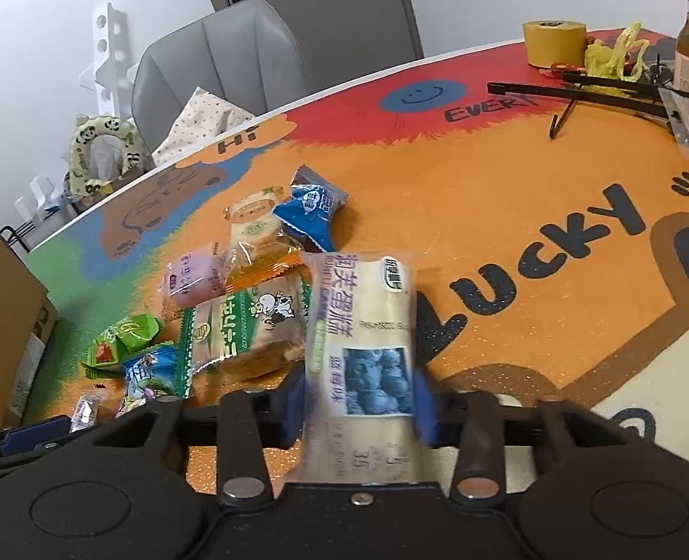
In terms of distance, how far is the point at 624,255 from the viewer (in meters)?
0.179

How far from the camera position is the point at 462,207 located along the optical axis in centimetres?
24.5

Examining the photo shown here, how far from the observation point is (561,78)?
35.0 cm

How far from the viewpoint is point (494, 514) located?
0.163 feet

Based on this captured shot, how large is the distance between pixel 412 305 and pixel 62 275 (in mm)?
411

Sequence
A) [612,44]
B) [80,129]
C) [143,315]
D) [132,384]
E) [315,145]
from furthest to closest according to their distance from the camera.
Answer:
[80,129] → [612,44] → [315,145] → [143,315] → [132,384]

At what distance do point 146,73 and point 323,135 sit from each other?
805mm

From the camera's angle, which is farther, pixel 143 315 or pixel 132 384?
pixel 143 315

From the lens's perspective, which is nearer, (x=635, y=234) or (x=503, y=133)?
(x=635, y=234)

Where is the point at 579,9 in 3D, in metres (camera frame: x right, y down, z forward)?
(0.552, -0.649, 0.667)

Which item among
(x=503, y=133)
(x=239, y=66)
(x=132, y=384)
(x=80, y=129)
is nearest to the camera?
(x=132, y=384)

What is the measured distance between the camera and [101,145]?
1.430 m

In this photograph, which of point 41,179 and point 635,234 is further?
point 41,179

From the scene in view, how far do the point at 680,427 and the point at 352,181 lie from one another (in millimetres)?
270

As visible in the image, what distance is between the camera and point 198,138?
916 mm

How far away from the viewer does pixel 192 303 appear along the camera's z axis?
23.5 cm

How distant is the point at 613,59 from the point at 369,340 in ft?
1.255

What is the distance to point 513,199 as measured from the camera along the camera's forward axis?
237 millimetres

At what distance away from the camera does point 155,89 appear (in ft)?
2.902

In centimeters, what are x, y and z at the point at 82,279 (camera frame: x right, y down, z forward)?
(-26.8, 0.0, 34.6)

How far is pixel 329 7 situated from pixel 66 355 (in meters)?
1.857

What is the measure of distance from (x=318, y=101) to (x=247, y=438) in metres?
0.471

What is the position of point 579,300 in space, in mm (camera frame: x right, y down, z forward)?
(115, 10, 172)
